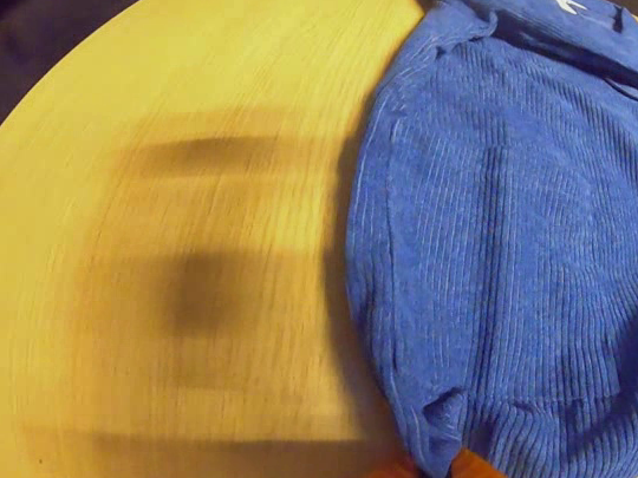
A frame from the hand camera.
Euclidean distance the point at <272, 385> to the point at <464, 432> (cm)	7.9
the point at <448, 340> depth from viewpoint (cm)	13.5
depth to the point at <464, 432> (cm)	11.7
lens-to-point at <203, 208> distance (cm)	17.3
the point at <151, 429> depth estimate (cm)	13.7
